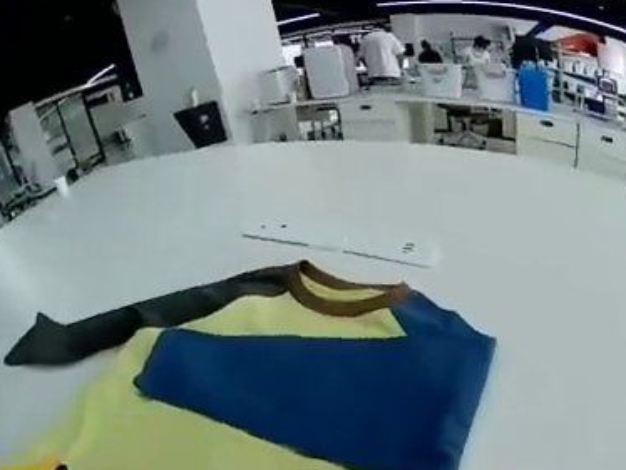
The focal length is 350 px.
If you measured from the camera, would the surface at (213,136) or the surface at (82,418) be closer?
the surface at (82,418)
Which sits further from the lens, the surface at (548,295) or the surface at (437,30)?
the surface at (437,30)
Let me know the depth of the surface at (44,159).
180.0 inches
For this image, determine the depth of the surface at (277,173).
33.3 inches
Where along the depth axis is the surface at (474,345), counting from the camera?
11.1 inches
